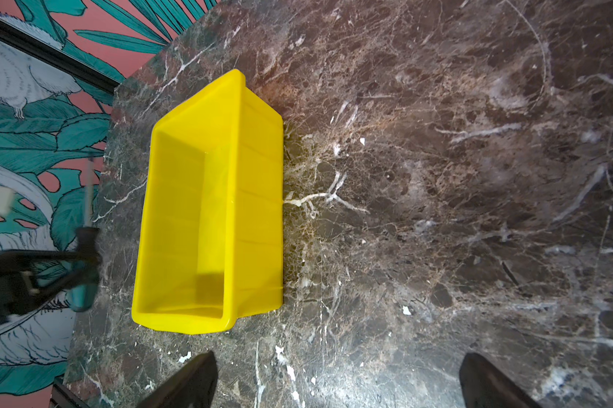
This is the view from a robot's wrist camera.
**Question:** lateral offset of the yellow bin @ (x=209, y=278) from the end effector's fingertips. Measure in cm. Tell me briefly.
**Answer:** Best guess: 17.3 centimeters to the left.

**Question:** How far ahead along the tool axis is the yellow bin @ (x=209, y=278) from the TCP? Measure in cm. Tell me briefly.
**Answer:** 20.2 centimeters.

